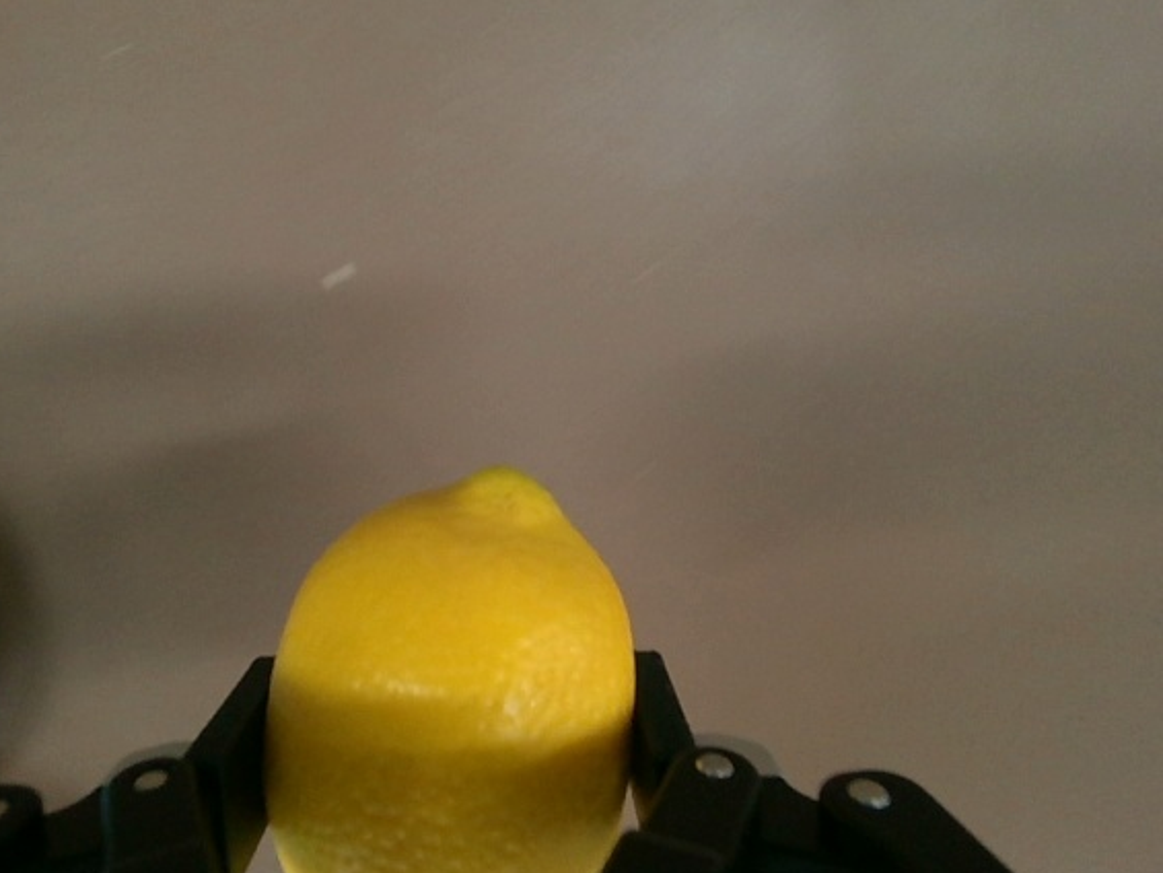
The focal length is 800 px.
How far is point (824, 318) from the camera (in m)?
0.318
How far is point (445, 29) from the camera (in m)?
0.283
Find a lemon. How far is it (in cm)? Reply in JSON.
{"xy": [451, 711], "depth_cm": 11.7}
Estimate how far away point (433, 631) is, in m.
0.122
